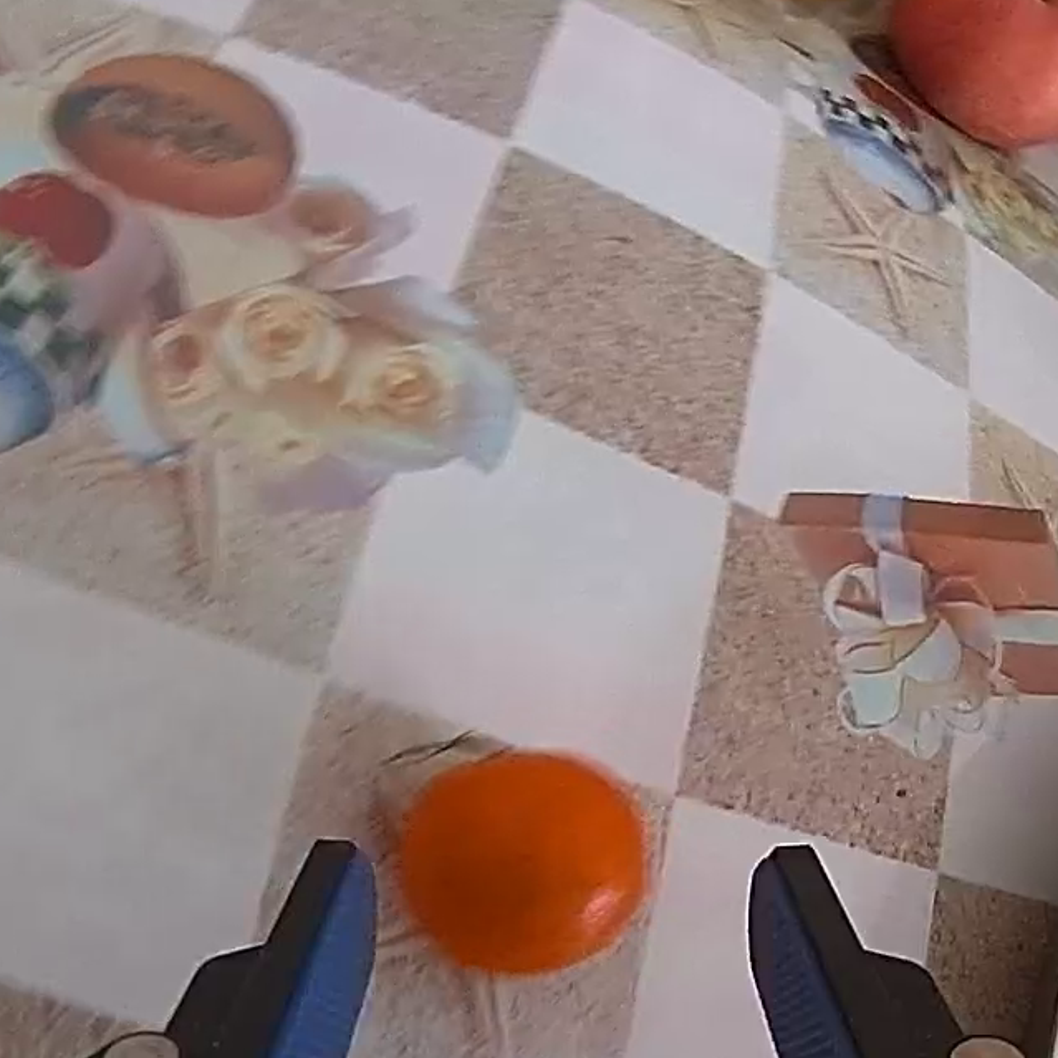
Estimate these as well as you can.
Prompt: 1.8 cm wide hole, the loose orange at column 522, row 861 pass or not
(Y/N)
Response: N

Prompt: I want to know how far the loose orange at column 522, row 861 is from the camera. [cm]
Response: 13.9

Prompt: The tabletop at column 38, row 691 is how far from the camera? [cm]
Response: 14.1

